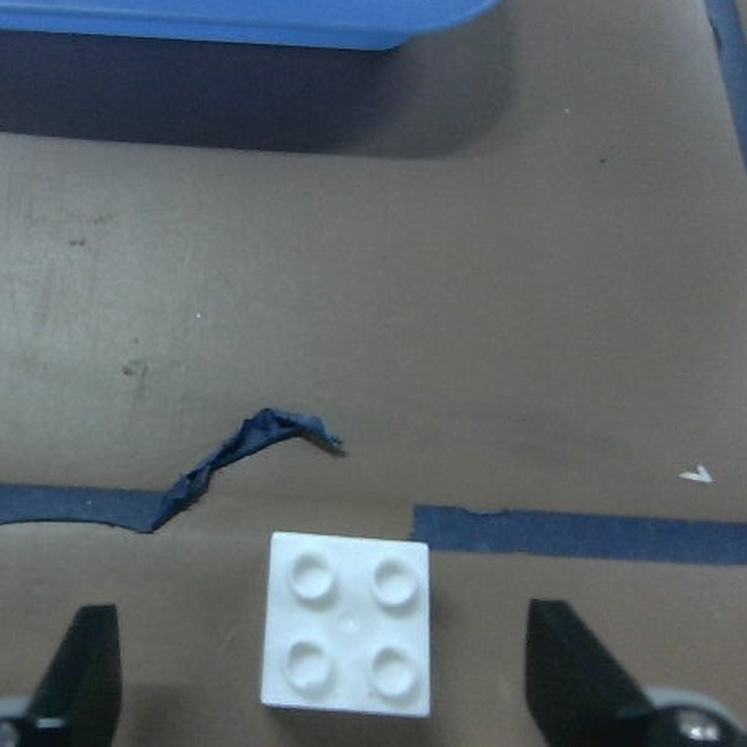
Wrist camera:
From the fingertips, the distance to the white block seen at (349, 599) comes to 1.6 centimeters.
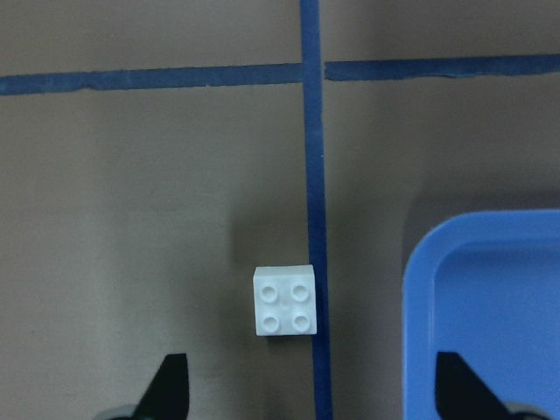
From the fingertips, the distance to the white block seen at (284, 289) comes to 5.6 centimeters.
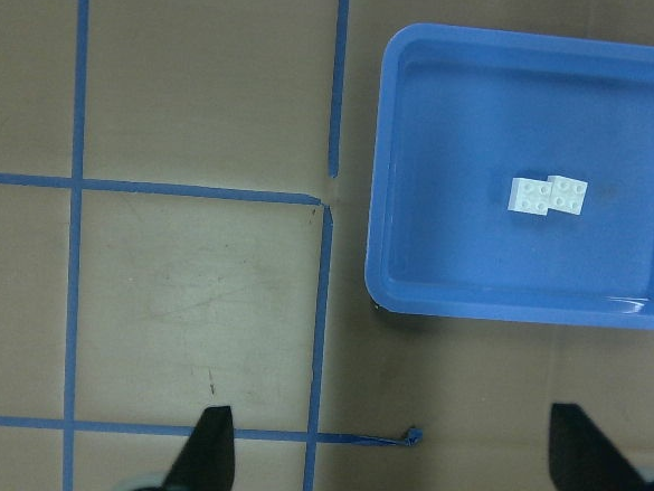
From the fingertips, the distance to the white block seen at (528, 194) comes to 37.8 centimeters.
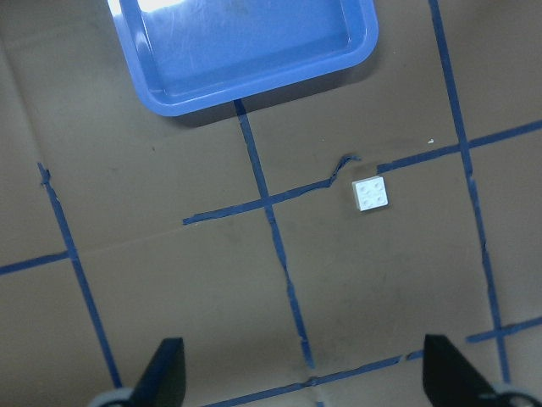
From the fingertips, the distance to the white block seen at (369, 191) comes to 30.9 centimeters.
